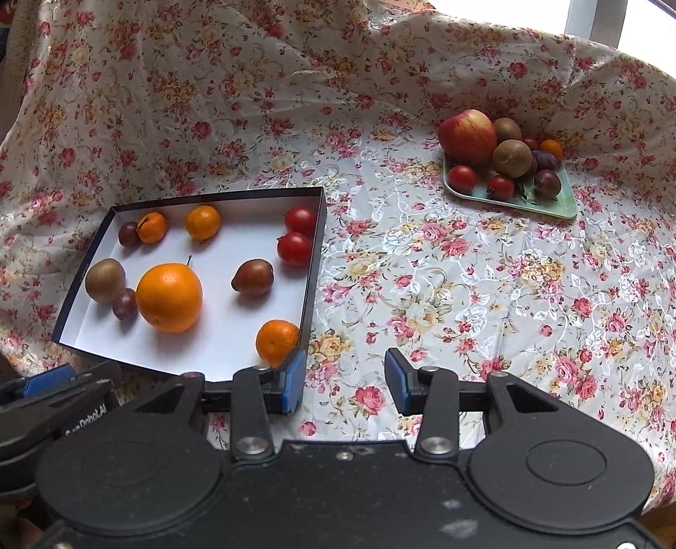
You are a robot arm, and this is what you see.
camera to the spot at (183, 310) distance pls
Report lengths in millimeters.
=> about 260 mm
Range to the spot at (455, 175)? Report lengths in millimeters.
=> about 339 mm
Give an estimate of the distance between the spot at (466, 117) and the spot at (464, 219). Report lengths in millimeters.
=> about 126 mm
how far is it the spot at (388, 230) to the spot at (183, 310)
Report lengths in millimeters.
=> about 222 mm
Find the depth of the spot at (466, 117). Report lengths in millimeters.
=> about 321 mm
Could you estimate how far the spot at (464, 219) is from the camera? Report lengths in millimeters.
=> about 332 mm
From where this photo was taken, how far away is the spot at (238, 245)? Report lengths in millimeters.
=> about 344 mm
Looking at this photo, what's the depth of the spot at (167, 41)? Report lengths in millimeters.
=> about 286 mm
